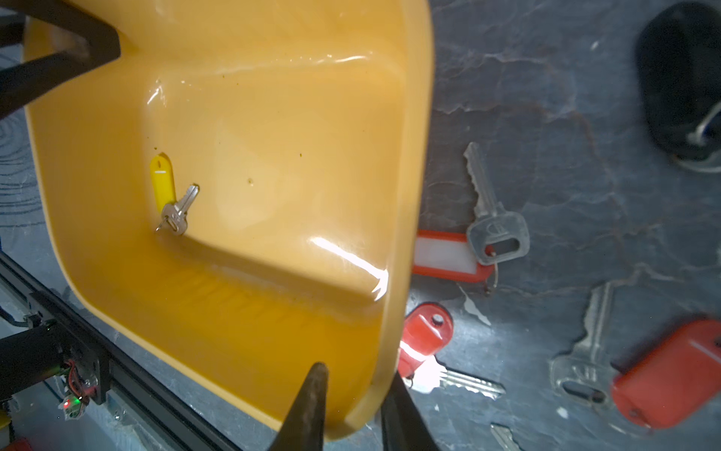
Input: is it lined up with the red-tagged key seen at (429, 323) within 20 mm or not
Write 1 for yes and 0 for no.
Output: 0
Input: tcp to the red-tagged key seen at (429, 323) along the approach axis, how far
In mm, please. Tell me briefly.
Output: 38 mm from the fingertips.
